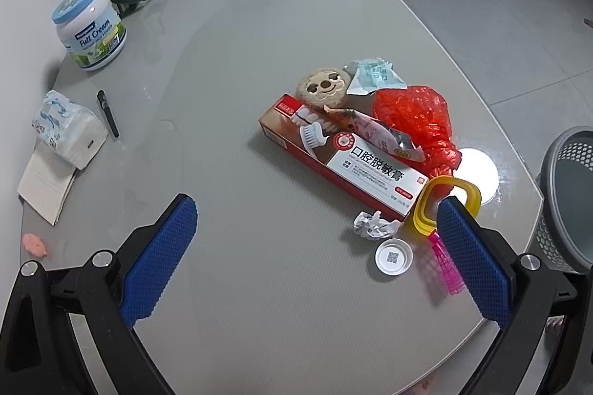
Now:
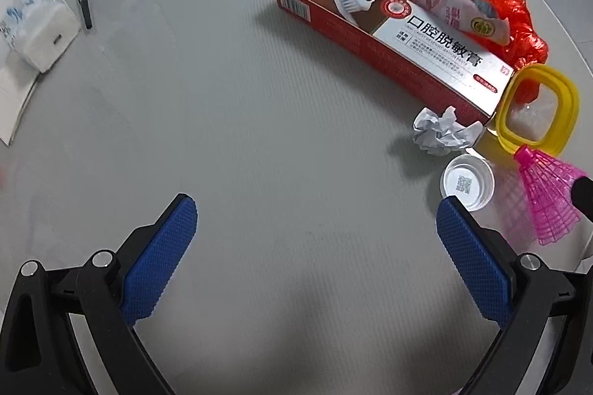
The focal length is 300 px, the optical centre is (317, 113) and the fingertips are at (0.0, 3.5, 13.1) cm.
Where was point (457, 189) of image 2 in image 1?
[387, 261]
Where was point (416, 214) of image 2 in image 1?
[358, 278]
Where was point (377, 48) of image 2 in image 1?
[330, 173]
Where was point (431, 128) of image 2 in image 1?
[364, 225]
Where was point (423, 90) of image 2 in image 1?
[362, 198]
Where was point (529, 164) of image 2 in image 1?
[439, 242]
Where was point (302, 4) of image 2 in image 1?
[279, 138]
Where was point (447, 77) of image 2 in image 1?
[375, 192]
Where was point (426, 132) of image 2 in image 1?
[362, 228]
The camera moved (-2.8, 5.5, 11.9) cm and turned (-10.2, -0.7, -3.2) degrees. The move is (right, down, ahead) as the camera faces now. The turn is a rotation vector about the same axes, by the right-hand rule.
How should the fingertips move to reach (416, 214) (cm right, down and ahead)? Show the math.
In image 1: (358, 278)
Lens distortion: noticeable, but triangulation still works here
With the camera's turn undone = (358, 278) rotated by (10.2, 0.7, 3.2) degrees = (351, 216)
Disparity in x = 351 - 416 = -65 px
Pixels from centre = 351 - 317 = 34 px
Depth = (focal length × move right - pixels from centre × move ahead) / disparity = (300 × (-2.8) - 34 × 11.9) / (-65) = (-840 - 404.6) / (-65) = -1244.6 / (-65) = 19.1 cm
Right of the camera ≈ 6.9 cm
Down from the camera ≈ 7.0 cm
Offset = (right, down, depth) - fingertips = (6.9, 7.0, 19.1) - (0.0, 3.5, 13.1) = (6.9, 3.5, 6.0) cm
Would the fingertips close on that exact spot? no
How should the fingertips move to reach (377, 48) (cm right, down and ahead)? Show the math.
In image 1: (330, 173)
Lens distortion: small
With the camera's turn undone = (330, 173) rotated by (10.2, 0.7, 3.2) degrees = (332, 120)
Disparity in y = 120 - 48 = 72 px
Pixels from centre = 120 - 113 = 7 px
Depth = (focal length × move down - pixels from centre × move ahead) / disparity = (300 × 5.5 - 7 × 11.9) / 72 = (1650 - 83.3) / 72 = 1566.7 / 72 = 21.8 cm
Right of the camera ≈ 4.5 cm
Down from the camera ≈ -4.9 cm
Offset = (right, down, depth) - fingertips = (4.5, -4.9, 21.8) - (0.0, 3.5, 13.1) = (4.5, -8.4, 8.7) cm
Would the fingertips close on that exact spot? no
